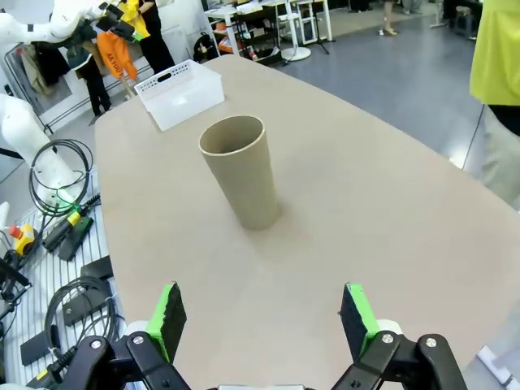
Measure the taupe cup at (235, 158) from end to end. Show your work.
True size ≈ 16.4 cm
Opposite edges: (229, 118), (247, 228)
Size in pixels = √((247 − 229)² + (228 − 118)²) = 111 px
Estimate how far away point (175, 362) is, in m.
0.328
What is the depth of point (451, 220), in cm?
37.8
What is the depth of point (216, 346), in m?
0.336
